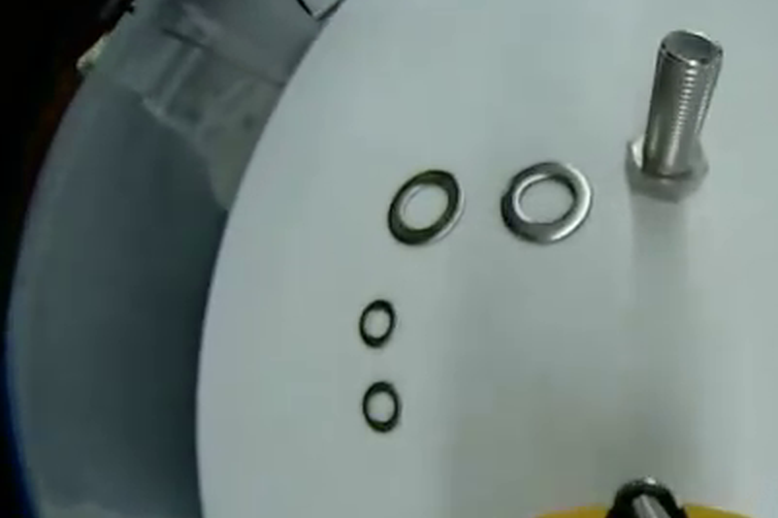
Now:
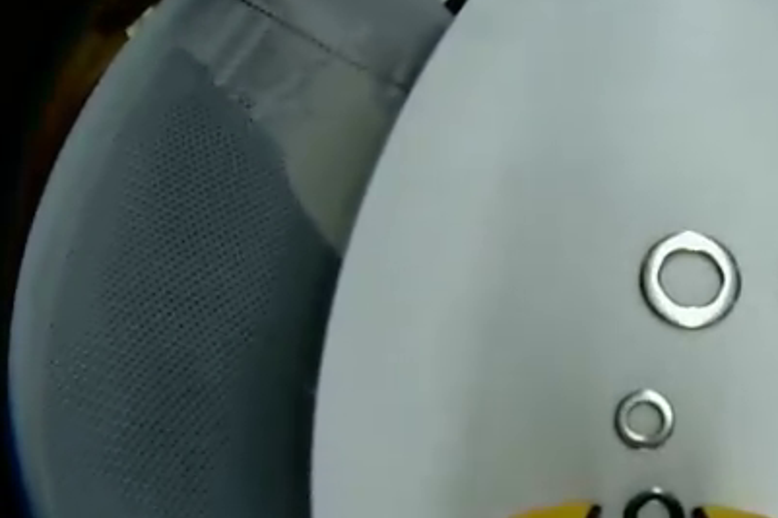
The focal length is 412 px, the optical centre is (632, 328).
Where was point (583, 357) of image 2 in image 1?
[346, 280]
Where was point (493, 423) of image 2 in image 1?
[293, 338]
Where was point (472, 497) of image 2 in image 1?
[280, 397]
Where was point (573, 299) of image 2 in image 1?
[346, 237]
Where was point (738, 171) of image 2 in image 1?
[486, 114]
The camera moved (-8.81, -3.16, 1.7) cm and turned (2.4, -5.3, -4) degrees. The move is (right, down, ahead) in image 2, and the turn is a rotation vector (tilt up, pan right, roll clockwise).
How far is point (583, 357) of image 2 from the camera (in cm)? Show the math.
Match in image 1: (346, 280)
Lens distortion: too large to triangulate
Estimated depth ≈ 13.6 cm
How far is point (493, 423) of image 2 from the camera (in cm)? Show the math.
Match in image 1: (293, 338)
Lens distortion: too large to triangulate
Estimated depth ≈ 13.0 cm
